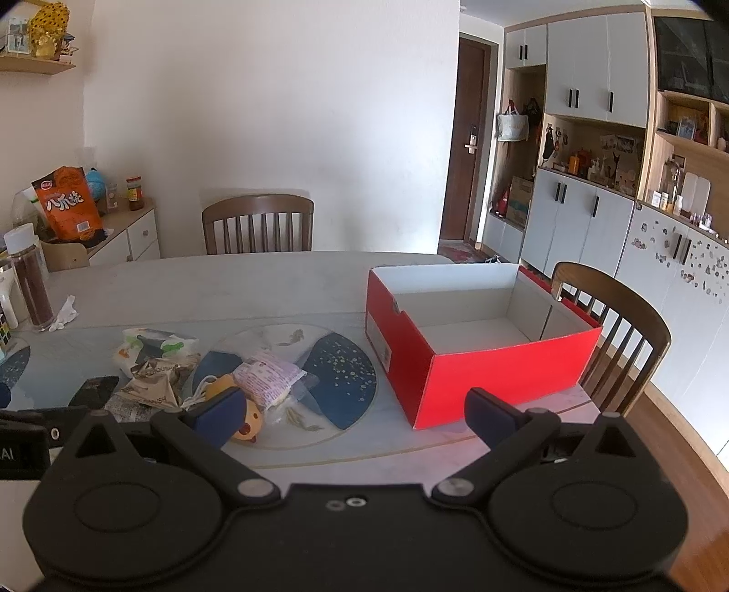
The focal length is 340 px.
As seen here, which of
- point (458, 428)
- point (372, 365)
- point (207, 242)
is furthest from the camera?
point (207, 242)

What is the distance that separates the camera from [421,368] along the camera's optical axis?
1.096 feet

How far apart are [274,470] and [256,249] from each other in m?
1.206

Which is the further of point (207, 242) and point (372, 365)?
point (207, 242)

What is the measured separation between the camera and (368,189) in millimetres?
1405

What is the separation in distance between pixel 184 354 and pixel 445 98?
142.7 centimetres

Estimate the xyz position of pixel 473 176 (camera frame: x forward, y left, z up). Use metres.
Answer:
(3.096, -1.174, 1.360)

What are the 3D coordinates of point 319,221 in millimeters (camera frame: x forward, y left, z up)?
(1440, 167, 390)

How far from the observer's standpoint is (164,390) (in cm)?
32.5

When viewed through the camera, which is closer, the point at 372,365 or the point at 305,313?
the point at 372,365

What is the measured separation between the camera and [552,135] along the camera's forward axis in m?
2.133

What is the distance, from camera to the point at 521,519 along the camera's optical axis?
4.2 centimetres

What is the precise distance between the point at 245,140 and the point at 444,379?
127.1cm

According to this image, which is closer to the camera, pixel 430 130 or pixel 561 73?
pixel 430 130

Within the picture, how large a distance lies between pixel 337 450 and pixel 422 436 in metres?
0.097

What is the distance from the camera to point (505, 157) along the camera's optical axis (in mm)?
2797

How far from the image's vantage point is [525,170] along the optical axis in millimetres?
2645

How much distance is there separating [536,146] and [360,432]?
3.077 m

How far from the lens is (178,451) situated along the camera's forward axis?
0.064 metres

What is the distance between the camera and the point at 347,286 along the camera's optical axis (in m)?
0.675

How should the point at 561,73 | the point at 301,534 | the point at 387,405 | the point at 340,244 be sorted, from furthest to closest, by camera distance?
the point at 561,73, the point at 340,244, the point at 387,405, the point at 301,534

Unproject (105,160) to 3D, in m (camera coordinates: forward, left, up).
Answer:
(1.061, 1.094, 0.655)

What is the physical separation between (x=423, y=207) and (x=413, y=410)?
4.245ft
